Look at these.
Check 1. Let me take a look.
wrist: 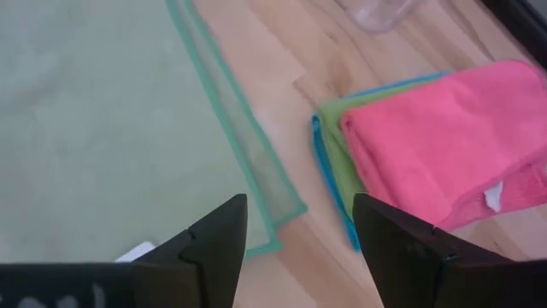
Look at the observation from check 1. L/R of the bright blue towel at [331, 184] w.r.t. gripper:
right
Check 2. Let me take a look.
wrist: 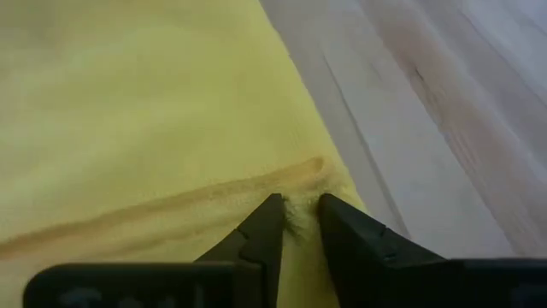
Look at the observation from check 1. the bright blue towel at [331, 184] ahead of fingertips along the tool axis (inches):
4.6
